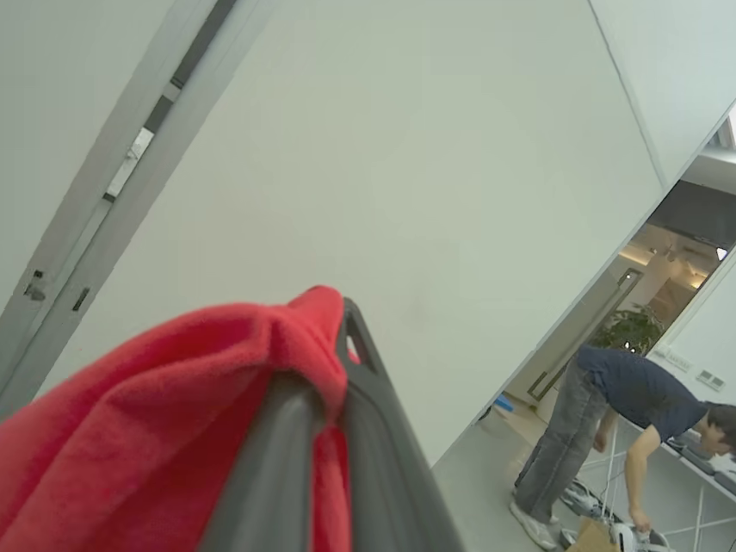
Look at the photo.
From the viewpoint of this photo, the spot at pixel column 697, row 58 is 34 inches away.
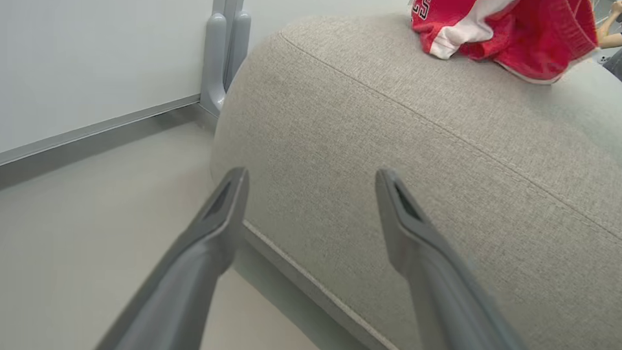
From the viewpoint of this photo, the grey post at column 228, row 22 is 23 inches away.
